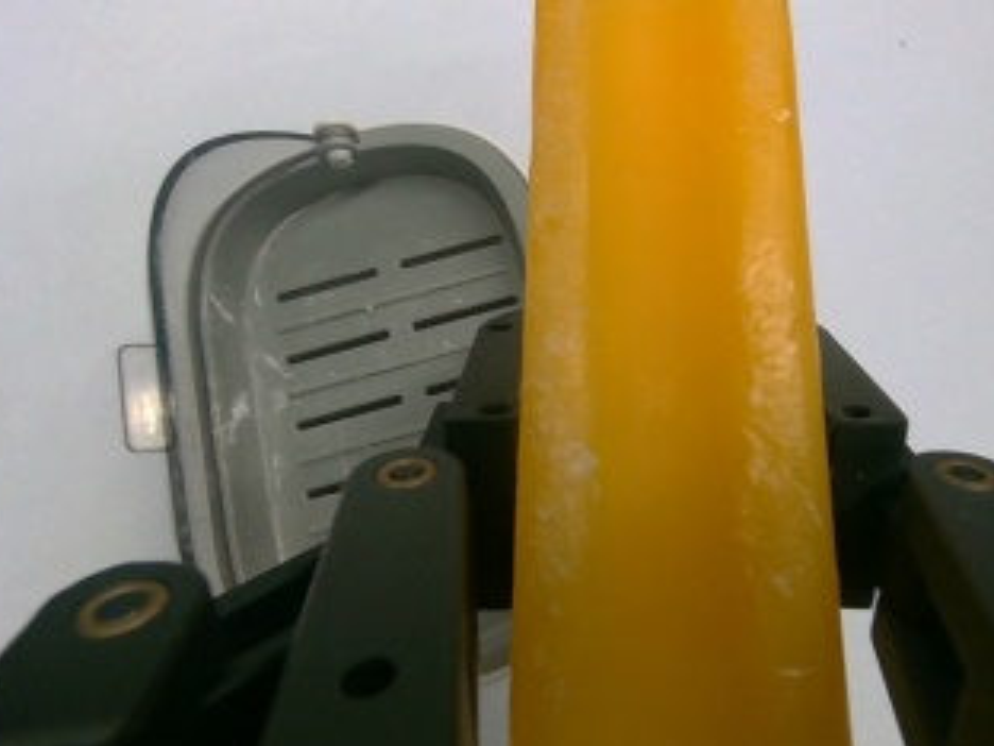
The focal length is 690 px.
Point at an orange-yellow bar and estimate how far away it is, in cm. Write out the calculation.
Pixel: (673, 600)
Opposite edges: (524, 382), (817, 382)
Size in the image = 817 − 524 = 293 px
Actual size ≈ 3.2 cm
Depth = focal length × actual size / size in the image = 690 × 3.2 / 293 = 7.5 cm
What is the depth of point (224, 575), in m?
0.14
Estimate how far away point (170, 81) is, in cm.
19.5
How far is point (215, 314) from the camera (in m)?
0.16
